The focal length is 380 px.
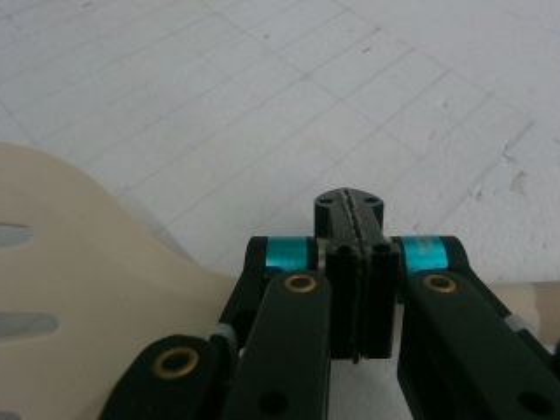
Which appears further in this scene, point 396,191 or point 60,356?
point 396,191

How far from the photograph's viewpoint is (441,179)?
0.129m

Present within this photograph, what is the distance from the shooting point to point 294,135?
5.52 inches

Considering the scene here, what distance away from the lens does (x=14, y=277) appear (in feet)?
0.328

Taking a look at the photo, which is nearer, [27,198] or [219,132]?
[27,198]

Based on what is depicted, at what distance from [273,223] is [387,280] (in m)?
0.054

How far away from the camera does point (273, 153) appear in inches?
5.36

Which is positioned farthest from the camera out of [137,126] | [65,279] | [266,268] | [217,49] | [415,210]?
[217,49]

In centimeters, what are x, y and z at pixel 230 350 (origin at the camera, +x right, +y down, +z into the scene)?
(-0.8, 2.4, 6.5)

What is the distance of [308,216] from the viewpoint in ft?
0.402

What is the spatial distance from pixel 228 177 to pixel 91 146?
0.051 metres

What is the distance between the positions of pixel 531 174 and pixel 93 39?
18.5 cm

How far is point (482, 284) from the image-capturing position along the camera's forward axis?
72 mm

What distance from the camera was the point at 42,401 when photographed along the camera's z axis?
0.087 meters

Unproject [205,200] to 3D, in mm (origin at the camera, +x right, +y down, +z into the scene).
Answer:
(-24, -3, 126)

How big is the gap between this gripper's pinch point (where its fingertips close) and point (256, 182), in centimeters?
3.4

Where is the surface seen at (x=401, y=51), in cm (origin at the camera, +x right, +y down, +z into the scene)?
(5.4, -7.0, 16.5)

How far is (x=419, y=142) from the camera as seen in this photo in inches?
5.44

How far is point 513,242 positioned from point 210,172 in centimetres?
10.2

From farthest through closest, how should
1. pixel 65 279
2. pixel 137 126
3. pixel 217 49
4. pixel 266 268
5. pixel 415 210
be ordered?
pixel 217 49 > pixel 137 126 > pixel 415 210 > pixel 65 279 > pixel 266 268

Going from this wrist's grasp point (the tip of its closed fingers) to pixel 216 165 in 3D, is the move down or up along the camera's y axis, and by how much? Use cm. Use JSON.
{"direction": "up", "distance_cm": 2.2}

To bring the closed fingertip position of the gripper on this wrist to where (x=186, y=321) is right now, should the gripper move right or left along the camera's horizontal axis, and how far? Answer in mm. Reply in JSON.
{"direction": "left", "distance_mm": 39}

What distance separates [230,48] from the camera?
166 mm

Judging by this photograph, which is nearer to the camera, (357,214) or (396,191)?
(357,214)

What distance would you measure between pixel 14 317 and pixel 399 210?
11.1cm

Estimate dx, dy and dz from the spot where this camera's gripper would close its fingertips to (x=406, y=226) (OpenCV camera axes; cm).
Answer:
(2.4, -0.1, 0.9)

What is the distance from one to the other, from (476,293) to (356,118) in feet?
0.314
